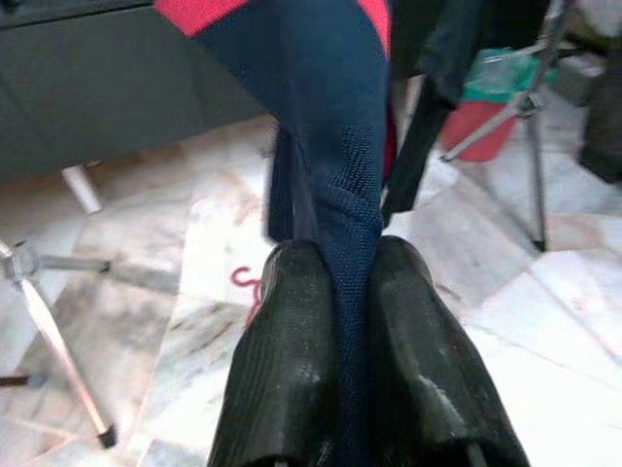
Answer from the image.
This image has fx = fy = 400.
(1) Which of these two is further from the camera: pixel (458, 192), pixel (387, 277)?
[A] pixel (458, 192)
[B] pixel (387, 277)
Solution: A
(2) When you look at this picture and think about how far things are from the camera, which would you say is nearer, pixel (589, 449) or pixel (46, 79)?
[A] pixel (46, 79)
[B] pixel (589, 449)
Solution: B
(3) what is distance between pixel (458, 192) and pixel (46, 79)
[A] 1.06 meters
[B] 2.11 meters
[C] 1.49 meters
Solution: A
